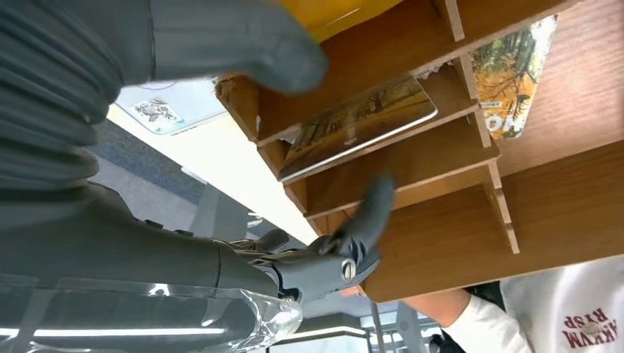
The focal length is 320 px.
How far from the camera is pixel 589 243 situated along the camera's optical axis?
17.2 cm

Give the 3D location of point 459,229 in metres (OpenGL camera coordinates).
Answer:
(0.098, -0.032, -0.208)

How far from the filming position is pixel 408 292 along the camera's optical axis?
206 mm

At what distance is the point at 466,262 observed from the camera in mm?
197

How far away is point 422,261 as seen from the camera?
21.0 centimetres

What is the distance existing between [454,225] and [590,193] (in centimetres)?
7.6

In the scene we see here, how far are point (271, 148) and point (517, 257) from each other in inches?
6.18

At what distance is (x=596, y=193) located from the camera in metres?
0.181

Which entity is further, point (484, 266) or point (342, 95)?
point (484, 266)

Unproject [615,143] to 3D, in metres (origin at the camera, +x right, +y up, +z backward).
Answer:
(0.182, 0.022, -0.187)

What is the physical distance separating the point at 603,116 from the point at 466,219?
0.308 feet

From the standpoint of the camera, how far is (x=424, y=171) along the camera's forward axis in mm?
157

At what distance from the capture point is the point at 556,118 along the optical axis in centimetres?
18.2

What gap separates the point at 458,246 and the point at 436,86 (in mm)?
110

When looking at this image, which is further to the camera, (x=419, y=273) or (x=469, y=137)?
(x=419, y=273)

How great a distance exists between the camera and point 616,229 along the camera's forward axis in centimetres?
17.0

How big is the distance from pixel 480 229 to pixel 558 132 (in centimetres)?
7.3

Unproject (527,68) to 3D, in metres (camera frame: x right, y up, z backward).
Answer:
(0.114, 0.059, -0.166)

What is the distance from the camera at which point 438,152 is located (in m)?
0.158

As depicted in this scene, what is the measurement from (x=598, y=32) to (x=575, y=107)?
0.129 feet
